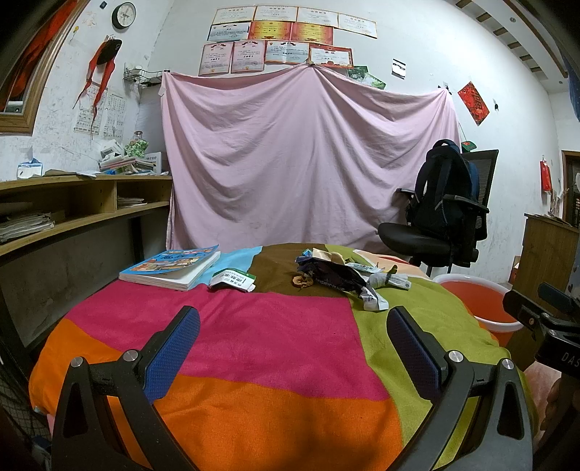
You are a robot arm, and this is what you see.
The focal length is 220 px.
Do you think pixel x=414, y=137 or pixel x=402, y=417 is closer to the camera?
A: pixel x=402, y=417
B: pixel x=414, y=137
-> A
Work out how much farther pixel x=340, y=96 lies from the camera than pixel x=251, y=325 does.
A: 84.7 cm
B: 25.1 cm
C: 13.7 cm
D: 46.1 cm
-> A
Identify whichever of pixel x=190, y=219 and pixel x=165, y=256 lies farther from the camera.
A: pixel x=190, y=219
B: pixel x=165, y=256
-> A
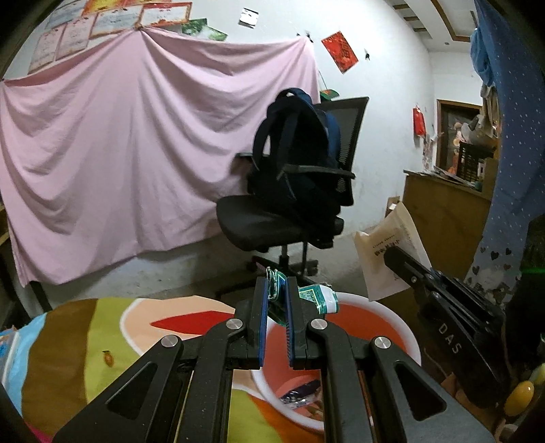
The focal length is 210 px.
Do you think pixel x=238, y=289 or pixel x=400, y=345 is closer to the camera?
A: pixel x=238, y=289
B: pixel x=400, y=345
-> B
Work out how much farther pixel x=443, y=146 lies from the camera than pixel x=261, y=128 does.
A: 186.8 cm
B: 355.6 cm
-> A
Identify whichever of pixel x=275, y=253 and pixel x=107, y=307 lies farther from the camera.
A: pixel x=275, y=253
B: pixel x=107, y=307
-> A
